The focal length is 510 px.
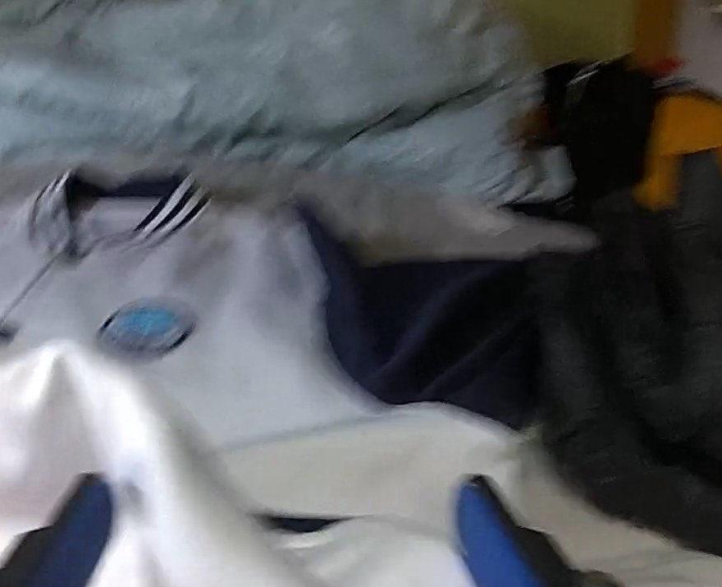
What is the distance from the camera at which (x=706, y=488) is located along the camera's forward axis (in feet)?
0.60

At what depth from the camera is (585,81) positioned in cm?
76.7

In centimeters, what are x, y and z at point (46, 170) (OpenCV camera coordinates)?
(-38.8, -16.7, 53.6)

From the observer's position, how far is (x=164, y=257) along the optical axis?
1.227ft

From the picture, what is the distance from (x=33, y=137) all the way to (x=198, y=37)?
0.27 metres

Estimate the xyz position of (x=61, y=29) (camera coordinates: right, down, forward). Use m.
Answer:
(-0.444, -0.433, 0.613)

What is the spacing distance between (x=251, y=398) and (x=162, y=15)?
2.062ft

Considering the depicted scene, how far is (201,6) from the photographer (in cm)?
60.5

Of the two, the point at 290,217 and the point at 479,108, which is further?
the point at 479,108

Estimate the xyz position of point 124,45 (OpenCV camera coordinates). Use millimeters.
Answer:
(-327, -374, 616)

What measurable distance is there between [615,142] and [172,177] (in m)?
0.63

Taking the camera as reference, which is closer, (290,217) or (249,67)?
(290,217)

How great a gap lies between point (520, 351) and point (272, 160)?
0.46 m

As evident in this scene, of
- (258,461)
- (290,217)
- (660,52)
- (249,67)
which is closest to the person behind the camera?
(258,461)

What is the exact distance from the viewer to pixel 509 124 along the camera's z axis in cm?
61.1

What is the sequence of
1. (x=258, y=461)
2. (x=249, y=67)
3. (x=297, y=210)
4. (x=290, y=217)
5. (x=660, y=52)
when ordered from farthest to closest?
(x=660, y=52), (x=249, y=67), (x=290, y=217), (x=297, y=210), (x=258, y=461)

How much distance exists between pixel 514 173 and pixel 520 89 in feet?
0.43

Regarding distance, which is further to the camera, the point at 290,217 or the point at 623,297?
the point at 290,217

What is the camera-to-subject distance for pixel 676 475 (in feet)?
0.62

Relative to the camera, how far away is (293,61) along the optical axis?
56.6 centimetres

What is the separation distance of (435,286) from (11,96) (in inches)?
23.61

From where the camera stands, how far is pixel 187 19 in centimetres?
60.8

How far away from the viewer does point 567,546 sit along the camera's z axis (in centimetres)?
19.4
